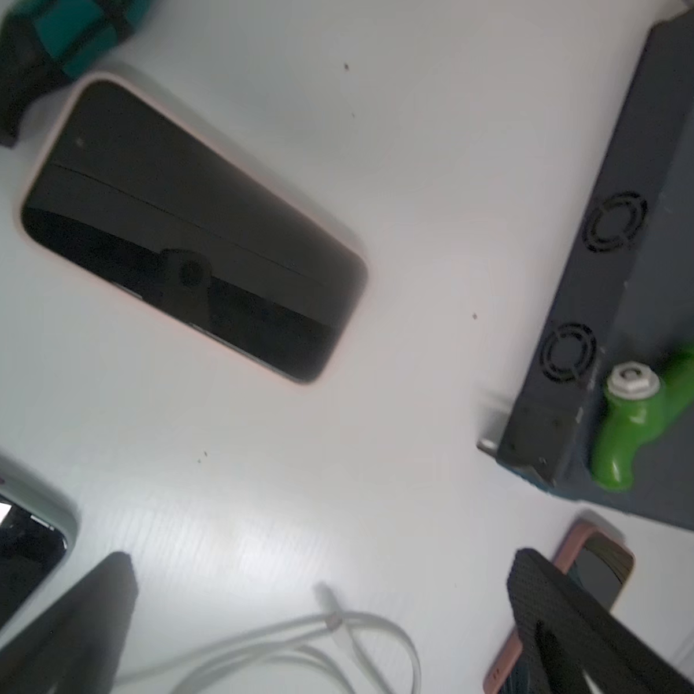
Only counting the approach direction, the green adapter is forward of the fingertip plane by 4.2 inches.
To point right at the phone at pixel 138,203, the image-frame shift for the gripper is up.
To line the gripper up with the phone at pixel 138,203, it needs to move 3.1 inches to the left.
Moving straight along its axis, the tool tip reaches the level of the phone at pixel 138,203 after 4.4 inches.
The sideways correction needed to align the end effector with the green adapter is 6.8 inches to the right.
